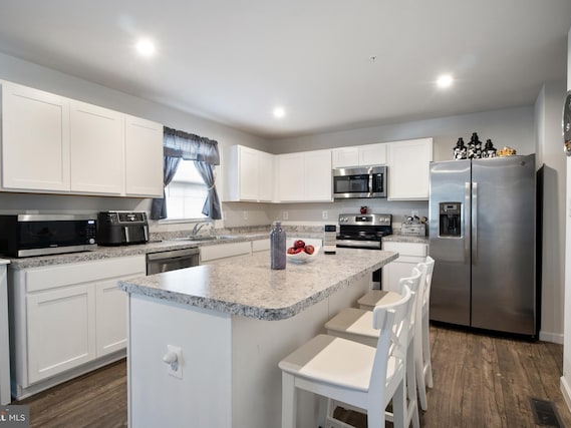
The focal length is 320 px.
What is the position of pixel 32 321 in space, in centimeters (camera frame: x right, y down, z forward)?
(-171, 72, 217)

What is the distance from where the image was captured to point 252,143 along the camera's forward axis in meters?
5.25

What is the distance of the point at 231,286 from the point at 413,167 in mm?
3465

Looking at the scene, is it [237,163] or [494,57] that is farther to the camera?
[237,163]

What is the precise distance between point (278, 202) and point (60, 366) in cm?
365

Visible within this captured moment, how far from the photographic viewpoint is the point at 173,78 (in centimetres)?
298

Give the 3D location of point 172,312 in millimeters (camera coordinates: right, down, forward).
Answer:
(-463, 401, 1320)

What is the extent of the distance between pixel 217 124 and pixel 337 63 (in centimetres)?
228

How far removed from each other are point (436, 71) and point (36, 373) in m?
3.86

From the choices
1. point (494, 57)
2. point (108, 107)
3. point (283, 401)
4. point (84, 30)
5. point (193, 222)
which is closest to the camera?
point (283, 401)

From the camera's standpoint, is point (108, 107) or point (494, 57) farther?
point (108, 107)

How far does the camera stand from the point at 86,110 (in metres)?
2.72

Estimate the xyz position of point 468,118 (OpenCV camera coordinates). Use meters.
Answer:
(2.32, -1.21, 4.15)

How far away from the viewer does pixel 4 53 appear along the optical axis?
8.22 ft

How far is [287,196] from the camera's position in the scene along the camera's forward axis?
16.9 feet

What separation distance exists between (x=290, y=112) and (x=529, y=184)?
263 cm

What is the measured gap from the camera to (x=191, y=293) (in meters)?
1.25

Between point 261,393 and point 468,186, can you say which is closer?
point 261,393

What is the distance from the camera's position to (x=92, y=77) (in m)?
2.94

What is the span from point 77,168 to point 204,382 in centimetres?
225

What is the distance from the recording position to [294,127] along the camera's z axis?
478 centimetres

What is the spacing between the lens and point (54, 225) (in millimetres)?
2417

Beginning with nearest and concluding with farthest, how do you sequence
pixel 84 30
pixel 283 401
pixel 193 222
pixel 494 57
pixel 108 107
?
pixel 283 401 → pixel 84 30 → pixel 494 57 → pixel 108 107 → pixel 193 222
